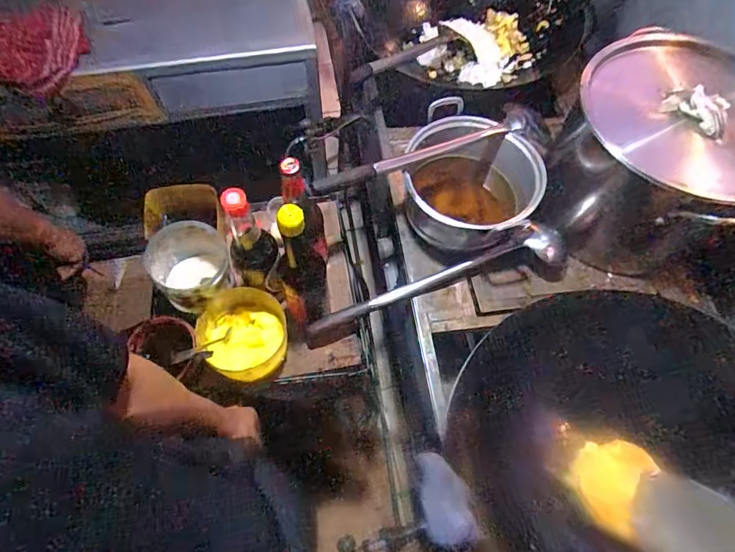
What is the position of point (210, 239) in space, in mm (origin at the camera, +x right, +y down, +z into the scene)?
(-266, -62, 750)

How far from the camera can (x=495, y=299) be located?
769 mm

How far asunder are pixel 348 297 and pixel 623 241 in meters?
0.46

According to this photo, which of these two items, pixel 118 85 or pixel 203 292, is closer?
pixel 203 292

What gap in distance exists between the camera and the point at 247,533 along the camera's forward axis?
0.59 m

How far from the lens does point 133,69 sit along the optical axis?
1.00 meters

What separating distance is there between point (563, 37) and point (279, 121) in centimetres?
66.7

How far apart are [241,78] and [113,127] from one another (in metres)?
0.35

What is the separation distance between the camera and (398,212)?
818 millimetres

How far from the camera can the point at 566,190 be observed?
0.77 metres

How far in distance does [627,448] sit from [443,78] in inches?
31.35

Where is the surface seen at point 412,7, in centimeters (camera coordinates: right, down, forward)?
(9.2, -56.8, 96.7)

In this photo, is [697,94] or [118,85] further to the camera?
[118,85]

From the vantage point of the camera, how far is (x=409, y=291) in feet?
2.46

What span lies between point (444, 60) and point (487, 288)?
1.870 feet

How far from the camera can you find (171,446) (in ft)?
1.86

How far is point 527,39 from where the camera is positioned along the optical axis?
1.01 meters

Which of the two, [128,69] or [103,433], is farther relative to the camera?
[128,69]

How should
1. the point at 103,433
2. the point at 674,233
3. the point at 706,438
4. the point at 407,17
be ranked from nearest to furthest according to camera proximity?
the point at 103,433 → the point at 706,438 → the point at 674,233 → the point at 407,17

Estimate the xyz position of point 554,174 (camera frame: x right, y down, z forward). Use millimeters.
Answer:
(303, -165, 763)

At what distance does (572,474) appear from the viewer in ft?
2.25

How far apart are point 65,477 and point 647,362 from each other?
30.51 inches

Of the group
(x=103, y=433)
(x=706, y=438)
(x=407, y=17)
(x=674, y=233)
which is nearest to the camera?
(x=103, y=433)
